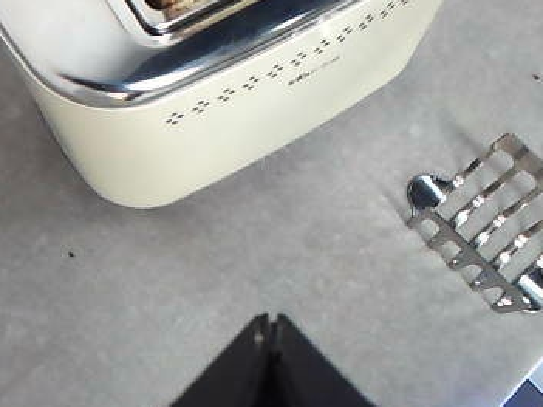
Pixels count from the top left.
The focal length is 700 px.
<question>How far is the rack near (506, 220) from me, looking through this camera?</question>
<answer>Close to 18.7 in.</answer>
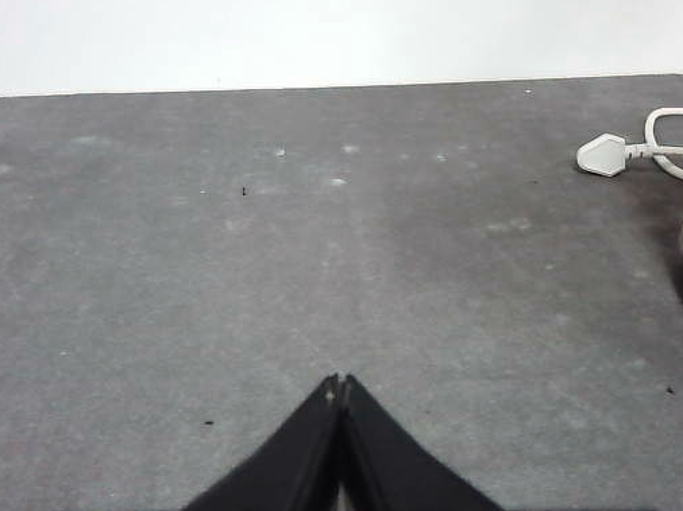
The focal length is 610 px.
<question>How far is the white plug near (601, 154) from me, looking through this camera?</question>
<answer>Close to 19.7 in.</answer>
